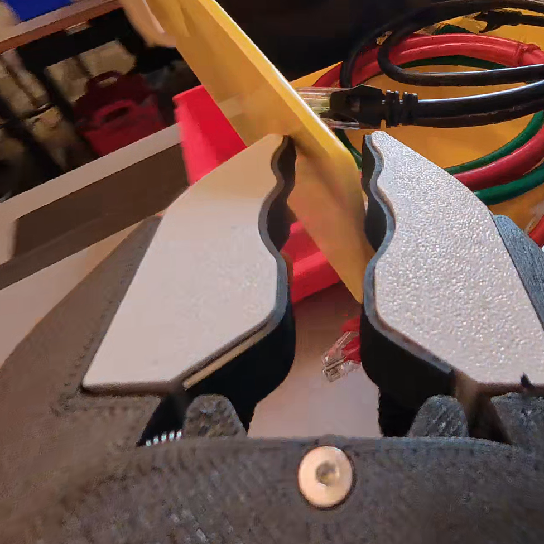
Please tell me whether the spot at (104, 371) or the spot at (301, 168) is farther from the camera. The spot at (301, 168).
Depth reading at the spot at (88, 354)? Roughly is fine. Roughly 0.08 meters from the viewpoint.
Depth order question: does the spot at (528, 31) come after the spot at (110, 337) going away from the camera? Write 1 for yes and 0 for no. 1
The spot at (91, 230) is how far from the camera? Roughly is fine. Depth: 0.58 meters.
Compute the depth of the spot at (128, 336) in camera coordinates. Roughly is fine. The spot at (128, 336) sits about 0.08 meters away.
